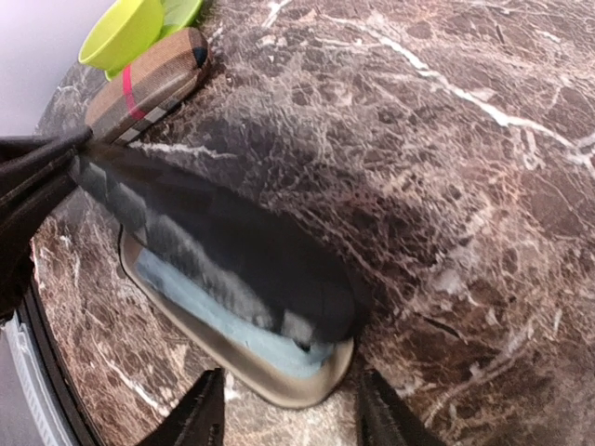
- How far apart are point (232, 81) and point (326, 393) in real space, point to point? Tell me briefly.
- Best guess: 20.5 centimeters.
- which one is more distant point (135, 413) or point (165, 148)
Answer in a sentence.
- Point (165, 148) lies farther out.
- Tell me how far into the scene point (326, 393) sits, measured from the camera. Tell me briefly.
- About 12.1 centimeters.
